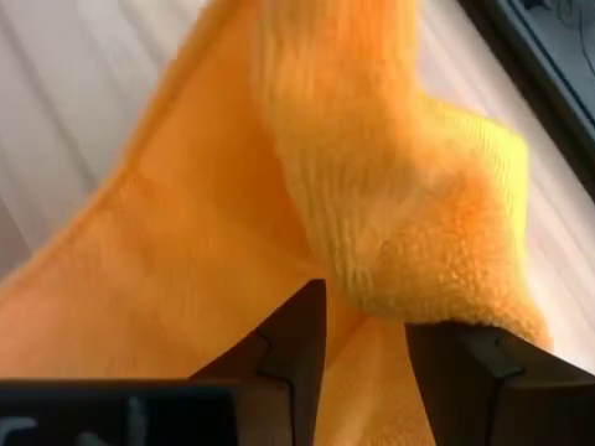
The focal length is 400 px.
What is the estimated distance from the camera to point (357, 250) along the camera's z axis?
0.08 metres

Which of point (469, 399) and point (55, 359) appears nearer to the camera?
point (469, 399)

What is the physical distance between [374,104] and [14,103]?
4.54 inches

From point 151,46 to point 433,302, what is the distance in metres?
0.14

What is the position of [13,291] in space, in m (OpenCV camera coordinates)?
(-0.077, 0.019, 0.116)

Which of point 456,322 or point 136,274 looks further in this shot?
point 136,274

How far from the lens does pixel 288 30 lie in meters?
0.09

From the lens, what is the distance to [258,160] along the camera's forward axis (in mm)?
148

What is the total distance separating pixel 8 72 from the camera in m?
0.14

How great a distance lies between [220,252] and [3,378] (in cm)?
6.4

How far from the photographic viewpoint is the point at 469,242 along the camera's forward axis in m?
0.08

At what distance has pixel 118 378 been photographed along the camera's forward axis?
115mm

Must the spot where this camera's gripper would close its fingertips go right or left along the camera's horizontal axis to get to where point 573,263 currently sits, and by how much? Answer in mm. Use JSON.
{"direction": "right", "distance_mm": 124}

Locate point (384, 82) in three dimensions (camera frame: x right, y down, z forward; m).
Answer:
(0.019, -0.031, 0.087)

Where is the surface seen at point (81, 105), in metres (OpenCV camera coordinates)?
(-0.071, -0.039, 0.140)

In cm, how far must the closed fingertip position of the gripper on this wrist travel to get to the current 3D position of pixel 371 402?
4.3

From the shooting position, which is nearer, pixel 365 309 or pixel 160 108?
pixel 365 309

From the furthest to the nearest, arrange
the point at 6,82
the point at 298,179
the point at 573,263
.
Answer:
the point at 573,263, the point at 6,82, the point at 298,179

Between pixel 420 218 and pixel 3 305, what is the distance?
11.1 cm

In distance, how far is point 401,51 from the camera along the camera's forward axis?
0.295 feet

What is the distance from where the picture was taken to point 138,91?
0.15m

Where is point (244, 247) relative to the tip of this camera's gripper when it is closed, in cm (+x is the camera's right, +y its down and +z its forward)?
(-3.8, -1.1, 3.2)

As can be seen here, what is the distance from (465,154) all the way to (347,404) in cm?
8.5

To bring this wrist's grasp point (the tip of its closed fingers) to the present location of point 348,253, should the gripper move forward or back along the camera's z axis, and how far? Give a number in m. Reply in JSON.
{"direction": "back", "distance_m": 0.023}

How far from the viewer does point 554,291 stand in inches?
7.32

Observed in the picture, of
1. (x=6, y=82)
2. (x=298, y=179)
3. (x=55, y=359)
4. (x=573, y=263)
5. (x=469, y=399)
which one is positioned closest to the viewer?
(x=469, y=399)

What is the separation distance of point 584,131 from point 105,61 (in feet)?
0.77
